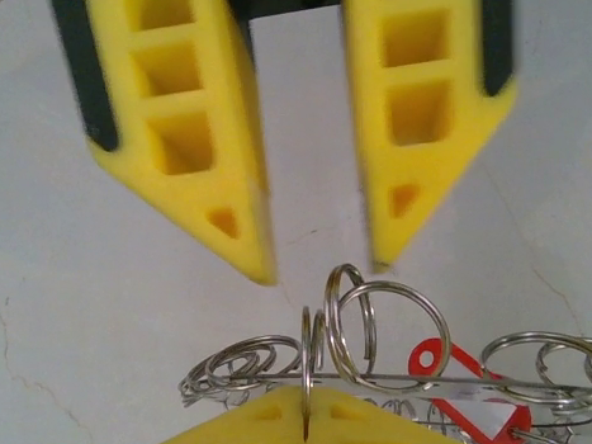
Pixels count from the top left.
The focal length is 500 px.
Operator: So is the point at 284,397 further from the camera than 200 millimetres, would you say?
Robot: No
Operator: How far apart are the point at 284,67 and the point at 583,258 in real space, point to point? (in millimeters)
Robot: ~227 millimetres
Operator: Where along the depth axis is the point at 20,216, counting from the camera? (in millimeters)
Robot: Roughly 443 millimetres from the viewpoint.
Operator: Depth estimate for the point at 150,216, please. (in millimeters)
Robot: Somewhere near 367 millimetres.
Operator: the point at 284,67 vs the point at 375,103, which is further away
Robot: The point at 284,67 is deeper.
